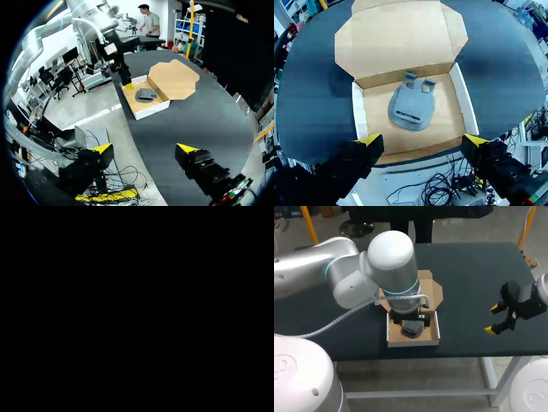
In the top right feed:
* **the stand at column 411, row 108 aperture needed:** 8 centimetres
